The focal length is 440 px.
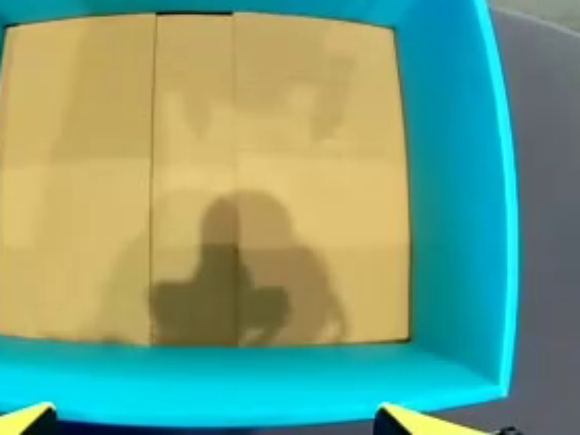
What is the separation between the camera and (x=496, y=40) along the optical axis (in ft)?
1.31

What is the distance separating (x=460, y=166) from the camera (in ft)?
0.92

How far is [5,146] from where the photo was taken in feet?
1.01

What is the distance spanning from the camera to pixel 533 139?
1.305 ft

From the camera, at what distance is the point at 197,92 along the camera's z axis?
0.34 metres

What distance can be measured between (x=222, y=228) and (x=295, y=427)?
17.7 cm

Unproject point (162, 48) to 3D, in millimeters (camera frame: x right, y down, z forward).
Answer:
(-101, -143, 336)

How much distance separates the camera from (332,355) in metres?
0.31

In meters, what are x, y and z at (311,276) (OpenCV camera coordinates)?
(0.017, 0.046, 0.343)

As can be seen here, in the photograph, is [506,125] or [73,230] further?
[73,230]

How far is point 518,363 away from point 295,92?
13.15 inches

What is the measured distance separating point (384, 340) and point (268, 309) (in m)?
0.10

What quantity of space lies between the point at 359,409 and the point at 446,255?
140 millimetres

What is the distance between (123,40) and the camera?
33.1 centimetres

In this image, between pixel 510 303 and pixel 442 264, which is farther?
pixel 442 264

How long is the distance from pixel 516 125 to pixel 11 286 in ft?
1.61

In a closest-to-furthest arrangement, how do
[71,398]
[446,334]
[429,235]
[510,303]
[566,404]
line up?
[71,398] < [510,303] < [446,334] < [429,235] < [566,404]

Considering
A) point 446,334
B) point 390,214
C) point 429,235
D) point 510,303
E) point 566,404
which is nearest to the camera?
point 510,303

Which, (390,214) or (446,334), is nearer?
(446,334)

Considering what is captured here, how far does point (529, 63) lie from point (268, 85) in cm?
29.3

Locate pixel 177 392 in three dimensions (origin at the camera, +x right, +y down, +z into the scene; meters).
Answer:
(-0.059, 0.095, 0.218)

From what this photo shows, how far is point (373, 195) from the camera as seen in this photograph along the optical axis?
35.7 cm

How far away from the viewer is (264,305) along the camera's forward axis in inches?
13.17
